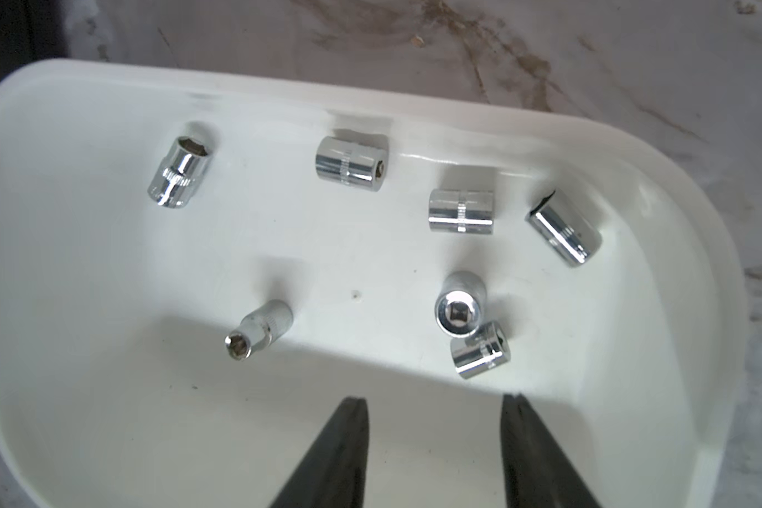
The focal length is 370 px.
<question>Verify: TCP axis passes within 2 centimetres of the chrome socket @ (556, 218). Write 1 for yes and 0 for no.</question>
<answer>0</answer>
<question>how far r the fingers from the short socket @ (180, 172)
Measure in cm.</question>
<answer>15.3 centimetres away.</answer>
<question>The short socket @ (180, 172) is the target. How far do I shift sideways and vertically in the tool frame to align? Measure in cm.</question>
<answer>The sideways and vertical offset from the gripper's axis to the short socket @ (180, 172) is 11.8 centimetres to the left and 2.4 centimetres up.</answer>
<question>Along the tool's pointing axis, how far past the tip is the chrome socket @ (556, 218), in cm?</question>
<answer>The chrome socket @ (556, 218): 5.9 centimetres.</answer>
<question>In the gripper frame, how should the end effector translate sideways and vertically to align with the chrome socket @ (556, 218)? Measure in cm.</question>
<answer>Move the gripper 4.3 centimetres to the right and 2.2 centimetres up.</answer>
